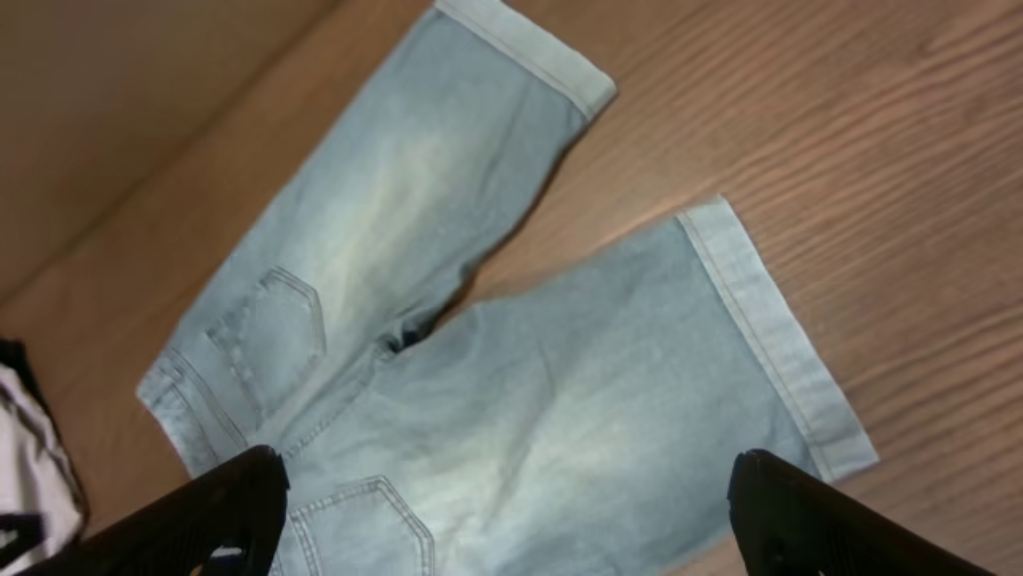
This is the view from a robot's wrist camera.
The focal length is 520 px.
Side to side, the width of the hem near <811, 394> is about 0.033 m.
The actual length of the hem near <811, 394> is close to 0.197 m.
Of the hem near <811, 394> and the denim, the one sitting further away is the denim.
